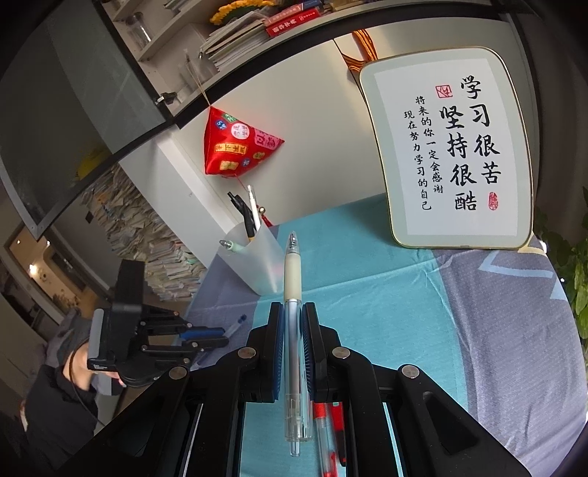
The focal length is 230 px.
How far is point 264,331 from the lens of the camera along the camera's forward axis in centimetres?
9.6

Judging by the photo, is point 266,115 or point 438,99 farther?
point 266,115

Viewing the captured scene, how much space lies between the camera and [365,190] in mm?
591

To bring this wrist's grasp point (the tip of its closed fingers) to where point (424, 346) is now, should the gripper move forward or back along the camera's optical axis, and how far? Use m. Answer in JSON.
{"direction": "forward", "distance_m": 0.046}

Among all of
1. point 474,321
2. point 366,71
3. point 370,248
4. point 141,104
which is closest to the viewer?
point 474,321

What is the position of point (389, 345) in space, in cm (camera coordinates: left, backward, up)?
(-9.6, -19.5, -9.4)

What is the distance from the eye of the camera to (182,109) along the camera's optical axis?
517 mm

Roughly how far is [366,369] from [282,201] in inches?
25.23

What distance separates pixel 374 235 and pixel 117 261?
2.870 meters

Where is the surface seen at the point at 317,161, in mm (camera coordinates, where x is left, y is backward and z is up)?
(-67, -562, 234)

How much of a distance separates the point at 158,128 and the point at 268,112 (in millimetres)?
322

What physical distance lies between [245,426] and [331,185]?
22.87 inches

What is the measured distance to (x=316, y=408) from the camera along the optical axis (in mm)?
176

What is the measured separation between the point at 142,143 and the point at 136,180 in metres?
0.236

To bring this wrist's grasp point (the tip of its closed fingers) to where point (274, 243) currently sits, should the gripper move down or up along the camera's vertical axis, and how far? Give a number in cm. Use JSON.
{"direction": "up", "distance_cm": 4.6}

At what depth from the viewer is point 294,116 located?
0.483m

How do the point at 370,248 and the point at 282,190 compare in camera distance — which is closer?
the point at 370,248

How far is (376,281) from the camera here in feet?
0.839

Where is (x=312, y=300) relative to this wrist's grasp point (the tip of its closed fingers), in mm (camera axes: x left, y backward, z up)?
(-25, -155, -27)

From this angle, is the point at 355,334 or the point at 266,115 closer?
the point at 355,334

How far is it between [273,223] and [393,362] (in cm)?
61.6

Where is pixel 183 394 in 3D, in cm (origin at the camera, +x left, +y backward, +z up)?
(3.5, -5.6, -4.6)

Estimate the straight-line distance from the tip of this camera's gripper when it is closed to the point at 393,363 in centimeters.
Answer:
12.9

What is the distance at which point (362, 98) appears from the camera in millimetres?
417

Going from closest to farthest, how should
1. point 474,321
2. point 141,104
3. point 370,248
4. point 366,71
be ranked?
point 474,321
point 366,71
point 370,248
point 141,104

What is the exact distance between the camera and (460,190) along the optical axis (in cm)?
19.6

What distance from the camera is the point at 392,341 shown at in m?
0.196
